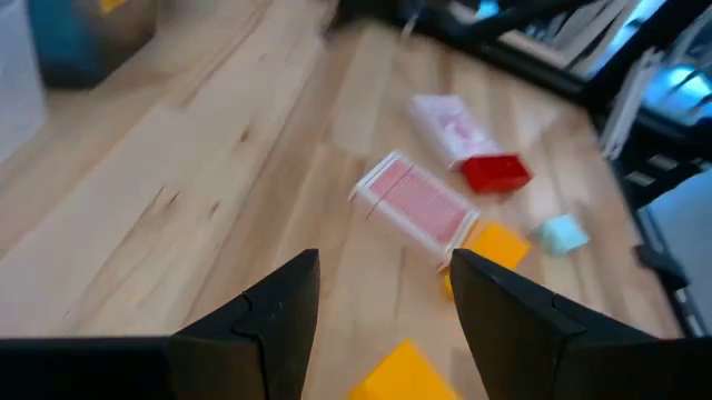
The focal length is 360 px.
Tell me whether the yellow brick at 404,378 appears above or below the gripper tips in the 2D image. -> Below.
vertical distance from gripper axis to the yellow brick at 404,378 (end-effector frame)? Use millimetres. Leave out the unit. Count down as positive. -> +93
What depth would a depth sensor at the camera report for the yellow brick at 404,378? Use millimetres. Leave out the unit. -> 185
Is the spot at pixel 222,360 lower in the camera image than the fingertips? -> Yes.
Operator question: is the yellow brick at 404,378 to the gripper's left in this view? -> No.
